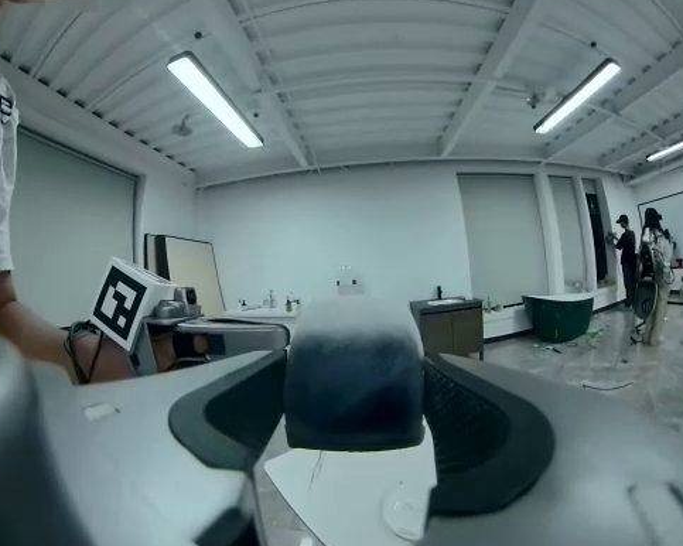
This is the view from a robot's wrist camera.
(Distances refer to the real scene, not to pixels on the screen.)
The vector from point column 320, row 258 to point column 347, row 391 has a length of 3.01 m.
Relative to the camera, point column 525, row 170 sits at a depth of 2.60 m.
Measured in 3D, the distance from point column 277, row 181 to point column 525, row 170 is 4.15 m.
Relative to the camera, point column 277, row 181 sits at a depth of 3.12 m.
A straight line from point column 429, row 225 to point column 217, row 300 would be 3.43 m long.
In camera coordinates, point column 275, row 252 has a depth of 3.16 m.
